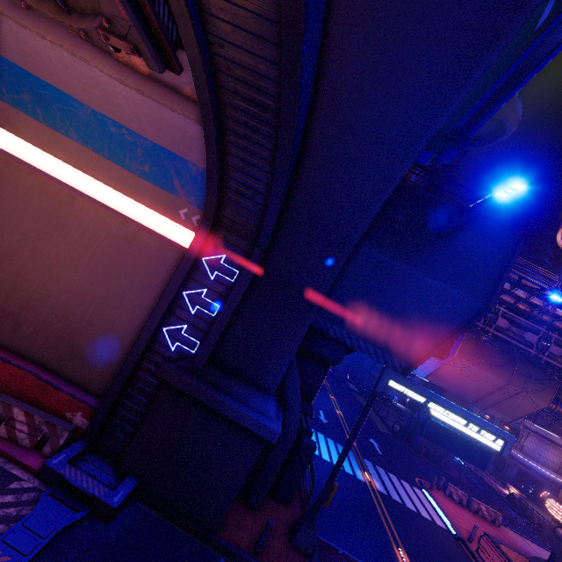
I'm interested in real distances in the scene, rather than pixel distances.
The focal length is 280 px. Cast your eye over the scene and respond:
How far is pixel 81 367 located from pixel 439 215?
14086mm

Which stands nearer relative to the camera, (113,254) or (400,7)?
(400,7)

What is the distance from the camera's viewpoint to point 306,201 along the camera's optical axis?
8492 millimetres

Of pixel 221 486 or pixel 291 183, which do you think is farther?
pixel 221 486

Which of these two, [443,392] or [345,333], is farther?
[443,392]

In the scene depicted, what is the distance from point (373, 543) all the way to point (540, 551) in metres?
20.2

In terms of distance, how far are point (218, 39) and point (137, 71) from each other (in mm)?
4118

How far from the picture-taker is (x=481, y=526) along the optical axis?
20.5 meters

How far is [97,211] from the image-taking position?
10695 mm

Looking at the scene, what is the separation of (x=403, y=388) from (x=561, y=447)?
146 feet

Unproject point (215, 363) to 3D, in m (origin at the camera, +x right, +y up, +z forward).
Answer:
(-2.30, -2.89, 9.89)

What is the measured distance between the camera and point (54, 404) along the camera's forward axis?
32.3 feet

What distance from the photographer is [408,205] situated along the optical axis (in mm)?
9812

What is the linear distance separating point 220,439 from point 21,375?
742cm

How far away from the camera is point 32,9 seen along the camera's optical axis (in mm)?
6305

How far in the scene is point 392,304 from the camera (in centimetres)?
1069

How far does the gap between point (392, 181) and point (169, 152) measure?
710 cm

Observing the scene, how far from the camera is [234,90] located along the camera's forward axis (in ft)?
20.2

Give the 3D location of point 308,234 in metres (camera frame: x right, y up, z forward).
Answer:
(0.91, 1.54, 9.21)

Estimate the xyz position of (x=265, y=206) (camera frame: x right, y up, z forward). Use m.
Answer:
(-0.49, 2.35, 8.91)

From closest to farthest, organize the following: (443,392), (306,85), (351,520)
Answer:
(306,85), (351,520), (443,392)

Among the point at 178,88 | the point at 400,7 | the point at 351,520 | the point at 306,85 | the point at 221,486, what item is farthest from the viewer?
the point at 351,520

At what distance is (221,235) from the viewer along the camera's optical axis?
10.1 metres
